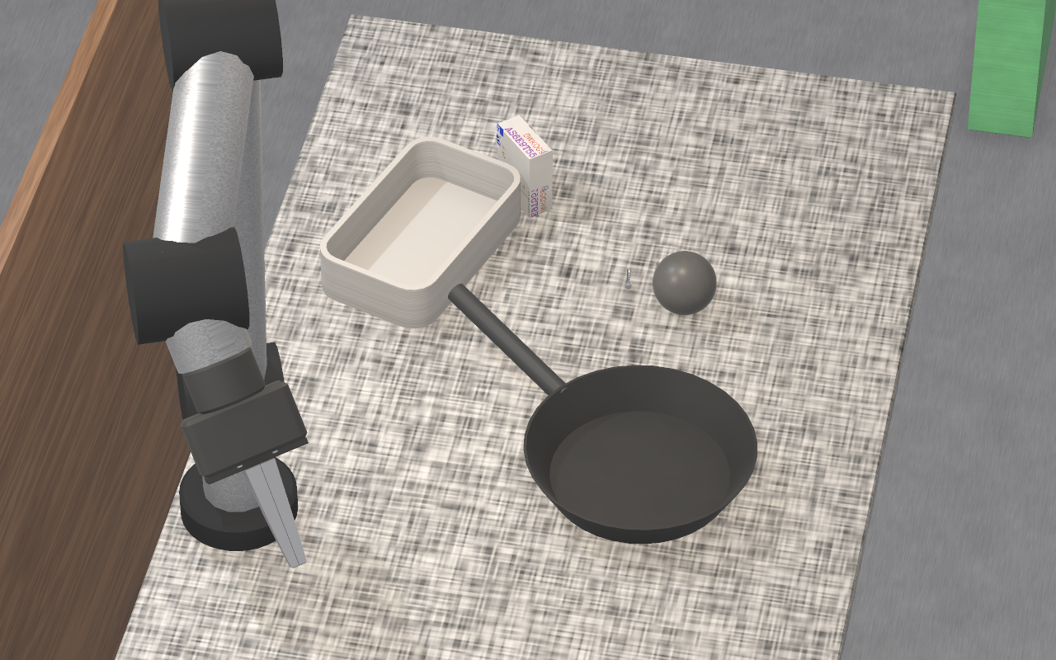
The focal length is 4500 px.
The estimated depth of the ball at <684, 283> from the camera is 4.76 metres.
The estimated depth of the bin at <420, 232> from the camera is 4.90 metres.
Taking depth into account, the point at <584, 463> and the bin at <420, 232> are 0.40 metres apart.
